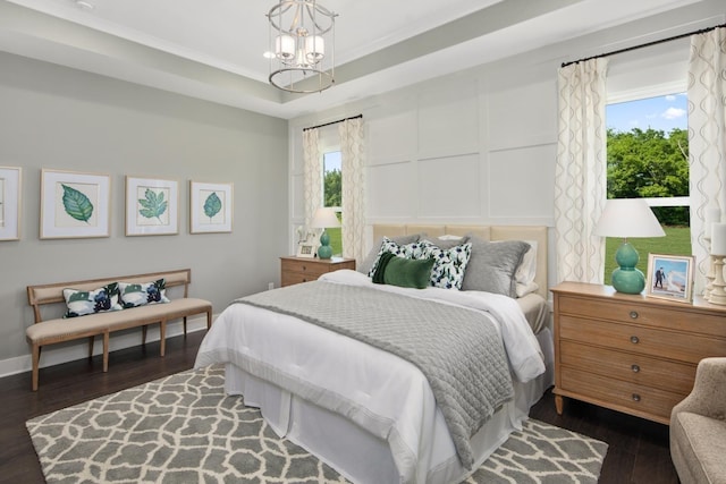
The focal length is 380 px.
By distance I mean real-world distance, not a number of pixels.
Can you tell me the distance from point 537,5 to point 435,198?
1.78 m

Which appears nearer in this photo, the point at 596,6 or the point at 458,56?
the point at 596,6

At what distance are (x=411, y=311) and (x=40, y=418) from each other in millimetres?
2512

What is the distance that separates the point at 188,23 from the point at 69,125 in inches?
59.1

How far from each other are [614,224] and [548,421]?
1.31 meters

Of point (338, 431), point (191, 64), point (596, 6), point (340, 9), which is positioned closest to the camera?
point (338, 431)

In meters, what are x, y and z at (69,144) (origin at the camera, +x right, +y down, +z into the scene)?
(-2.74, -0.91, 3.57)

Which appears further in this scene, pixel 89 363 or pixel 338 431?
pixel 89 363

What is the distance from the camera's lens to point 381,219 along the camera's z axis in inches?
172

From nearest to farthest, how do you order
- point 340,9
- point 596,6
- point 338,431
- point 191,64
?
point 338,431
point 596,6
point 340,9
point 191,64

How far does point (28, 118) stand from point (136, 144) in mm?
862

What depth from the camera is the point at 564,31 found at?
2920mm

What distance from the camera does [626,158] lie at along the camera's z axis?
9.54 ft

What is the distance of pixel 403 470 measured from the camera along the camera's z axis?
1.46 m

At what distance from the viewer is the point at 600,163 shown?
290 cm

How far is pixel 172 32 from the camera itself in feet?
11.3

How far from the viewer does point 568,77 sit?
2.99 m

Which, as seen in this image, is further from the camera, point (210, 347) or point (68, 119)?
point (68, 119)

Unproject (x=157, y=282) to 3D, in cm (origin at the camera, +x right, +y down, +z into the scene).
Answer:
(-217, 43, 402)

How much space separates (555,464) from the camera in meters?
2.00

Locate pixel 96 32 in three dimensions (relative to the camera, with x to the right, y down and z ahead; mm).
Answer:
(-2261, -1784, 3242)

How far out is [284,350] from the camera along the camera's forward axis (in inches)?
86.5

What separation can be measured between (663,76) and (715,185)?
2.76ft
